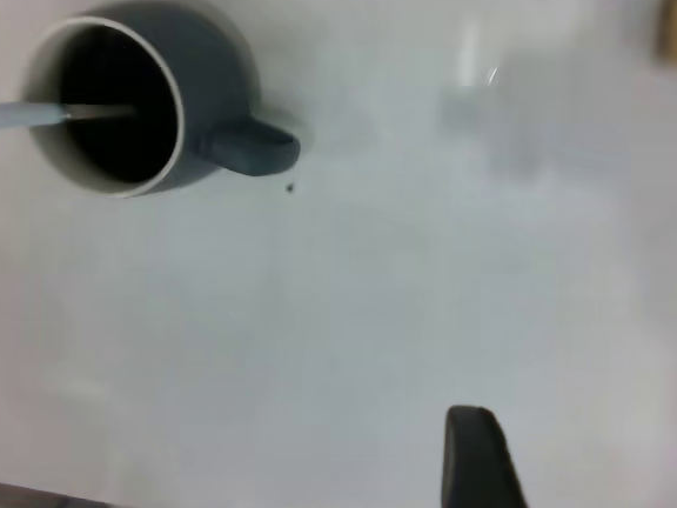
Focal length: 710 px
Input: Is the distance from the camera to the point at (176, 461) smaller than the distance from the camera to the point at (15, 44)? True or false?
Output: False
Input: Tell me the distance from the viewpoint to the point at (538, 93).
Output: About 14.5in
Input: How far off is the point at (543, 306) from whoever took this picture?
Output: About 16.0in
Input: For the point at (46, 380) and the point at (628, 40), how much farther from the camera is the first?
Output: About 5.5in
Input: Kindly provide the distance between the point at (543, 306) and the point at (46, 380).
Output: About 13.0in
